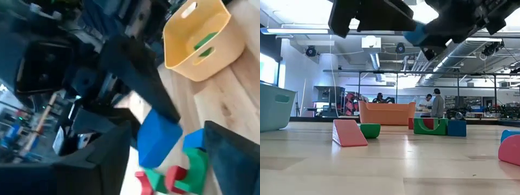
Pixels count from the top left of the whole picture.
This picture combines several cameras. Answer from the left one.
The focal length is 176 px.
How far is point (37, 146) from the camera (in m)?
3.206
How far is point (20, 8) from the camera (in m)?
0.167
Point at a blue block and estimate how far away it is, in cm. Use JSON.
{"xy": [158, 137], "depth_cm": 11.0}
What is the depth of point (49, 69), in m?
0.142
